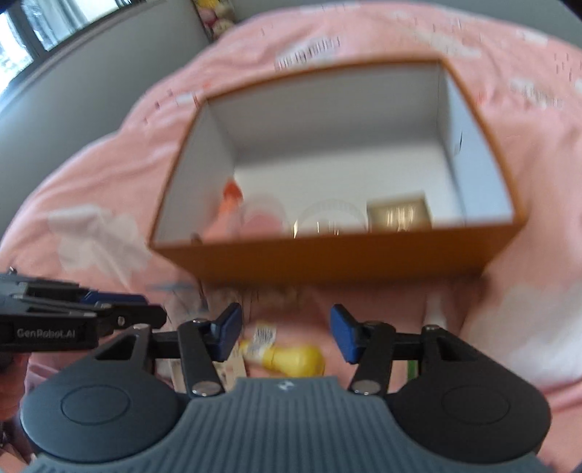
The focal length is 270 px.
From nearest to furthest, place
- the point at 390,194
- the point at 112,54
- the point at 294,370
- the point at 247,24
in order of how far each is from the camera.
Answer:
the point at 294,370
the point at 390,194
the point at 247,24
the point at 112,54

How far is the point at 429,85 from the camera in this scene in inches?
9.63

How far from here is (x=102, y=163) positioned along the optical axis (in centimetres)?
32.9

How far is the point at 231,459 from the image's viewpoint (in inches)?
1.37

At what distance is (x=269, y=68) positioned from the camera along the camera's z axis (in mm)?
544

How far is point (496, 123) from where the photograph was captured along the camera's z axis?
23.3cm

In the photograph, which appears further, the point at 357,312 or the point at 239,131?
the point at 239,131

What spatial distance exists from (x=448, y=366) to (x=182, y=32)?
7.224 ft

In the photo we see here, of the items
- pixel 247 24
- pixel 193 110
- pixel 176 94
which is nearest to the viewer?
pixel 193 110

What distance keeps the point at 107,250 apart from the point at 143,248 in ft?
0.166

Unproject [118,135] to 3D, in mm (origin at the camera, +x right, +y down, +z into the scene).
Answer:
(-288, -188, 371)

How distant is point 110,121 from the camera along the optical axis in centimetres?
115.9

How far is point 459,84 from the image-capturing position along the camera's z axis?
18.8 centimetres

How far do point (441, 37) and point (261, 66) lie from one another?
48.9cm

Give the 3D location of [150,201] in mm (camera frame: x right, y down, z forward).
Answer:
(-173, -57, 308)

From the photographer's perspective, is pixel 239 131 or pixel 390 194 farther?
pixel 239 131

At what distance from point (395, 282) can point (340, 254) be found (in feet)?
0.258

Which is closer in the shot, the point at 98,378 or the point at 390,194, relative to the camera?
the point at 98,378

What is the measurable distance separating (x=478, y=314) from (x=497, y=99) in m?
0.401

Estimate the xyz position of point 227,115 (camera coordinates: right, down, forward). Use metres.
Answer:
(-0.078, -0.170, 0.320)

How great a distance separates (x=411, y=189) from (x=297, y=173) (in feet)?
0.468

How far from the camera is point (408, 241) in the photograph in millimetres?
162

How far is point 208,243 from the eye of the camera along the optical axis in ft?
0.619
